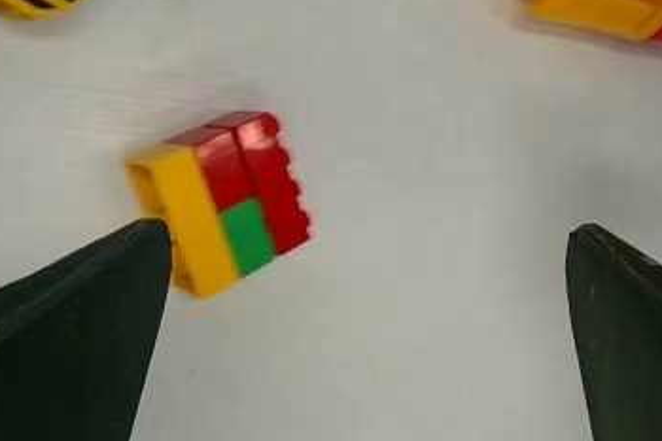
Prompt: Give the horizontal direction the long yellow plastic brick seen at (163, 171) has to move in to be centred in the image.
Response: right

Prompt: how far and which way, in camera directions (left/right, up/down, forward/back), is the long yellow plastic brick seen at (163, 171) from the green square studded brick seen at (243, 226)? [inches] No need to be exact.
Response: 1 inch left, then 1 inch up, then 1 inch back

